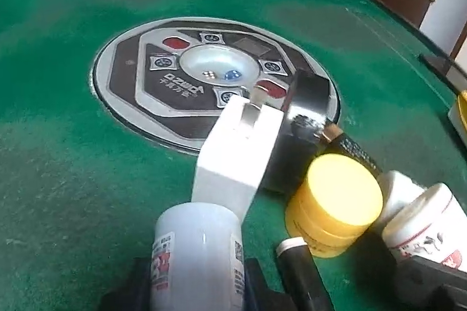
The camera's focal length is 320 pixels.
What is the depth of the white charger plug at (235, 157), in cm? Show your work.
Physical size ≈ 2.4 cm
Edge pixels: (202, 145), (265, 169)
Apparent size = √((265 − 202)² + (169 − 145)²) = 67 px
Depth = focal length × physical size ÷ apparent size = 320 × 2.4 ÷ 67 = 11.5 cm
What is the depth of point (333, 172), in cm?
13.4
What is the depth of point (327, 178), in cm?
13.2
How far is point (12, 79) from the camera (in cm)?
20.7
